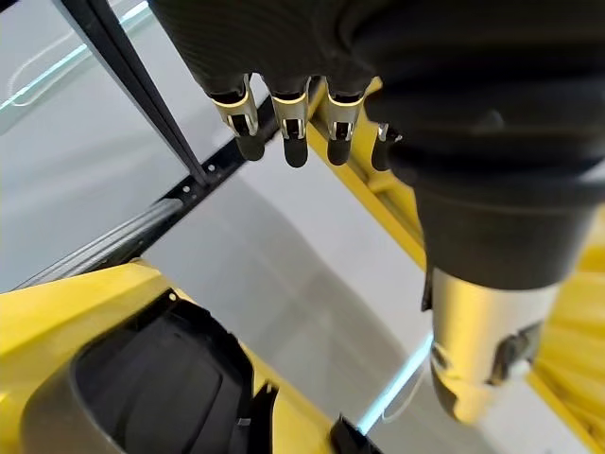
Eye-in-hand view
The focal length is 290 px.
Between pixel (360, 71) and pixel (229, 165), how much farther out is the latter? [cm] Answer in JSON. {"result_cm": 43.7}
What's the depth of pixel (201, 32) in this frame? [cm] Answer in JSON. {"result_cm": 7.6}
Hey, which is nearer the camera, pixel (217, 46) or pixel (543, 235)? Answer in JSON. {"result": "pixel (543, 235)"}
How far is pixel (217, 46) away from pixel (201, 32)? [cm] Answer in JSON. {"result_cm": 0.5}
Please give distance of pixel (514, 248) from pixel (229, 165). [cm] Answer in JSON. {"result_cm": 51.7}
In the actual world, pixel (543, 235) is how far from pixel (405, 163)? [cm] Answer in JSON. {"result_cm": 3.0}
